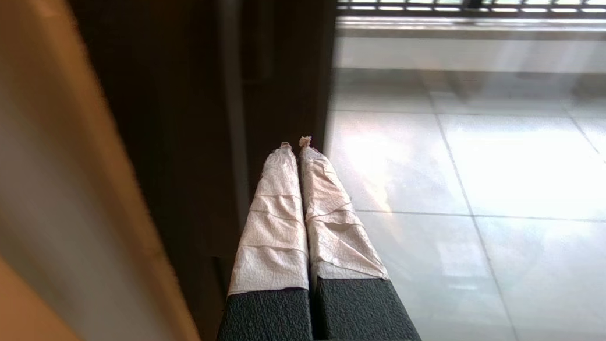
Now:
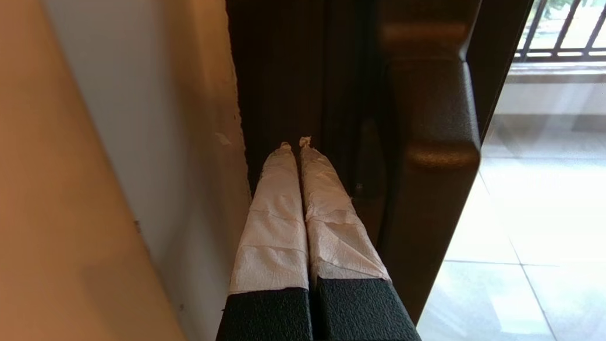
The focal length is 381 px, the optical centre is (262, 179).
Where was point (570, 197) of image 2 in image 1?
[522, 151]
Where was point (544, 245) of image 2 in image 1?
[493, 196]
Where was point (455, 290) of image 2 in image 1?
[407, 240]
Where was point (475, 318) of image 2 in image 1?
[424, 265]
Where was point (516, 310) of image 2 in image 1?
[462, 257]
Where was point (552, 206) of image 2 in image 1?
[504, 160]
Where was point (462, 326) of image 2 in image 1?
[411, 273]
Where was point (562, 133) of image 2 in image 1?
[519, 89]
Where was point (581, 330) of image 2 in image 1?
[518, 273]
